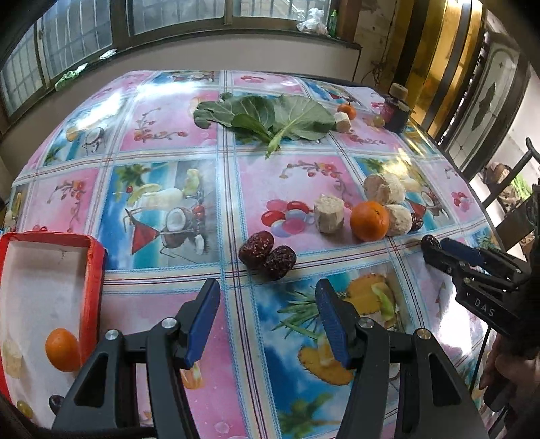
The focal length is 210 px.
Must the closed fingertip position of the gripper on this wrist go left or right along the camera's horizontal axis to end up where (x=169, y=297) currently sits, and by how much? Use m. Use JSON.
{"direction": "left", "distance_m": 0.070}

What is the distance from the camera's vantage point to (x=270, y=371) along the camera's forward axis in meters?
0.111

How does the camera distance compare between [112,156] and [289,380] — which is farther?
[112,156]

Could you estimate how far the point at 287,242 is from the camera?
16.4 cm

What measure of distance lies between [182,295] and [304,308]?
8.7cm

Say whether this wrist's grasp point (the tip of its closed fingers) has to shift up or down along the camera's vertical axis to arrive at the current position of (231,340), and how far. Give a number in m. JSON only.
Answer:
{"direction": "down", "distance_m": 0.039}

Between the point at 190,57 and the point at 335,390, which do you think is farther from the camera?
the point at 190,57

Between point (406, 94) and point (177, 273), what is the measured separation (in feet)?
1.377

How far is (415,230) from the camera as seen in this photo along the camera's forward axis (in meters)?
0.172

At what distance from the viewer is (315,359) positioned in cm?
11.7

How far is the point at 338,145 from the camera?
0.815ft

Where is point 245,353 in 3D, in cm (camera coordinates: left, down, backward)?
(1.4, 8.1, -11.7)

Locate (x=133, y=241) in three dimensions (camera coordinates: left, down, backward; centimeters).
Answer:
(11.5, 1.1, -15.1)

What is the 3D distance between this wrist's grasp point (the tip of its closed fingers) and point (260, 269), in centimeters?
1.4

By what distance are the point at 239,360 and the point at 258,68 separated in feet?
3.896

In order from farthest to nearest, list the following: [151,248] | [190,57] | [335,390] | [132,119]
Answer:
1. [190,57]
2. [132,119]
3. [151,248]
4. [335,390]

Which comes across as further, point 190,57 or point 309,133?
point 190,57

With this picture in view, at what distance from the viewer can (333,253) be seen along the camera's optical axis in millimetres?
162

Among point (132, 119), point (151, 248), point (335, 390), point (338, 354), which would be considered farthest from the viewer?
point (132, 119)

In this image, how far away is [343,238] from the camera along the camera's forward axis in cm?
17.0

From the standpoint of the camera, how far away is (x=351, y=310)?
0.276ft

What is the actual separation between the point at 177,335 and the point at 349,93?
524mm

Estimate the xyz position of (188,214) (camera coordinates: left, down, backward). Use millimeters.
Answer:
(68, -11, -170)

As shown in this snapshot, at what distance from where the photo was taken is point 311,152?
232 millimetres

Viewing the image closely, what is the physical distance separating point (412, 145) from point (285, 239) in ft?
1.033

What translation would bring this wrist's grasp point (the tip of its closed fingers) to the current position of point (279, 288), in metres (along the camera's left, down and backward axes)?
(-0.008, 0.008, -0.013)

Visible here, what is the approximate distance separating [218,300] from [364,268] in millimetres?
118
